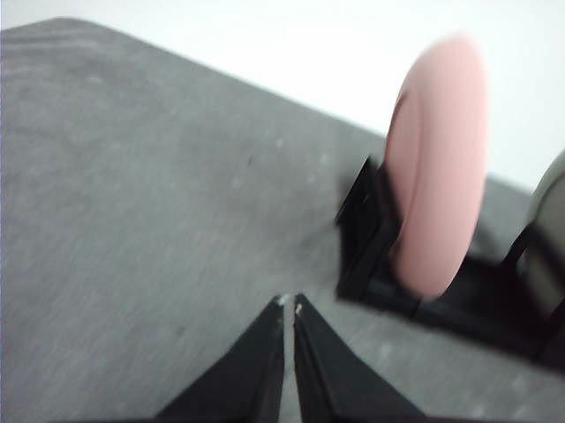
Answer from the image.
The surface at (309, 169) or the surface at (228, 100), farther from camera?
(a) the surface at (228, 100)
(b) the surface at (309, 169)
(a) the surface at (228, 100)
The surface at (324, 217) or the surface at (449, 202), farther from camera?
(a) the surface at (449, 202)
(b) the surface at (324, 217)
(b) the surface at (324, 217)
The surface at (18, 263) or the surface at (272, 134), farther from camera?
(a) the surface at (272, 134)
(b) the surface at (18, 263)
(a) the surface at (272, 134)
What depth does the camera see the surface at (501, 232) at?
(a) 2041 millimeters
(b) 576 millimeters
(c) 1338 millimeters
(d) 878 millimeters
(b) 576 millimeters
